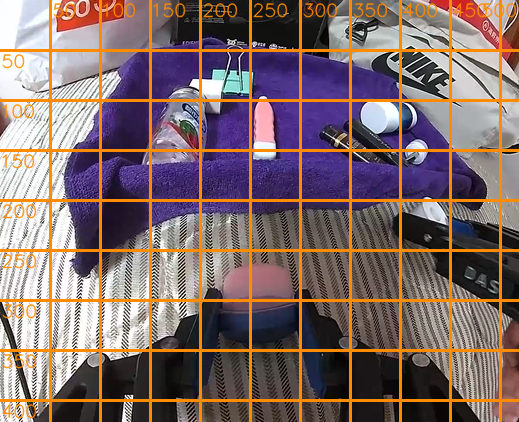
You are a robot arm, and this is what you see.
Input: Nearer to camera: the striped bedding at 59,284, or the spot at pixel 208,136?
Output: striped bedding at 59,284
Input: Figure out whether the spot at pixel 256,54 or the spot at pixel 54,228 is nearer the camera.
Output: spot at pixel 54,228
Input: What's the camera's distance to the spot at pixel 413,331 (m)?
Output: 0.126
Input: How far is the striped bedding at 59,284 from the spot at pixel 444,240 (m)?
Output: 0.222
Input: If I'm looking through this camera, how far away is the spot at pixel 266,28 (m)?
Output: 0.293
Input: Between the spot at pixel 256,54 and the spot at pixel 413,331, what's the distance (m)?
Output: 0.309
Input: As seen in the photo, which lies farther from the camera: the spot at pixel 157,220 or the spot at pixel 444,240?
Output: spot at pixel 157,220
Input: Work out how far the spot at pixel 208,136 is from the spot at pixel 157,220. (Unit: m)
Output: 0.082
